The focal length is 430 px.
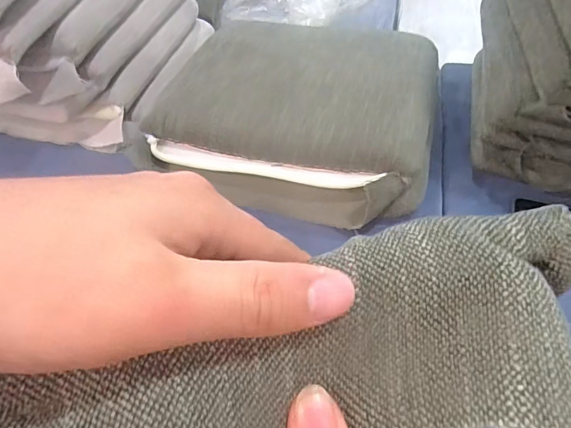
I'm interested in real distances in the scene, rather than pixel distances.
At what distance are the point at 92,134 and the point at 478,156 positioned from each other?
2.321 ft

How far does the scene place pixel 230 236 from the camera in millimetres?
164

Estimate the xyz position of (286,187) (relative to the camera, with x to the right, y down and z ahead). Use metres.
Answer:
(0.002, -0.043, 0.685)

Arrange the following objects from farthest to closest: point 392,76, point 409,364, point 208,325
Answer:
1. point 392,76
2. point 409,364
3. point 208,325

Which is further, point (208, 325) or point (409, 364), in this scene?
point (409, 364)

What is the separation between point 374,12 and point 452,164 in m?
0.940

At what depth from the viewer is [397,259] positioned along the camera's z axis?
0.513ft

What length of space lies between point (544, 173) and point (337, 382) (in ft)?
2.235

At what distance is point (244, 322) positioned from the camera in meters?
0.126

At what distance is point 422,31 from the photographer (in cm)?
140.4

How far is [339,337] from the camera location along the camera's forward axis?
0.153 metres

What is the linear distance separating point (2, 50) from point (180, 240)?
641 millimetres

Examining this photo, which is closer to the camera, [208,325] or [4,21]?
[208,325]

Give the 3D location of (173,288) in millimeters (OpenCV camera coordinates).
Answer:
(-30, 20, 115)

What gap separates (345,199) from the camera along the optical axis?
64.0cm

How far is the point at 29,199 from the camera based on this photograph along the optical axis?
0.122m

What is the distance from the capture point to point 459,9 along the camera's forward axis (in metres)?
1.413

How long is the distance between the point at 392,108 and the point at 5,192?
1.966 feet

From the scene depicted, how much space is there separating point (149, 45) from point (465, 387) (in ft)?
2.925

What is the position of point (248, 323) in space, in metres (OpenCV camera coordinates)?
(-0.011, 0.032, 0.127)

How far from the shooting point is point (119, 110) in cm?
79.6

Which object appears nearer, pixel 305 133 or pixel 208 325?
pixel 208 325

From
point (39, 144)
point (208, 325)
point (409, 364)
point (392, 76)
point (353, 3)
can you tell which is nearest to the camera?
point (208, 325)
